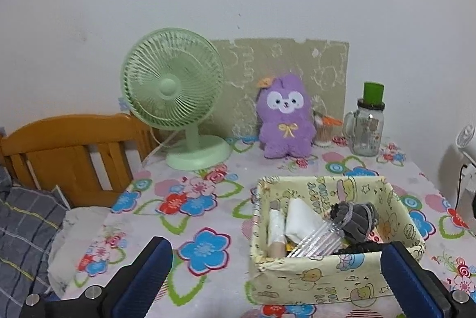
From the camera's viewpoint, should the green desk fan at <173, 73> be moved left or right to close the sideways gap to the purple plush toy at <284, 110>?
right
Would moving the green desk fan at <173, 73> leftward in the camera view bring it horizontally closer to the purple plush toy at <284, 110>?
no
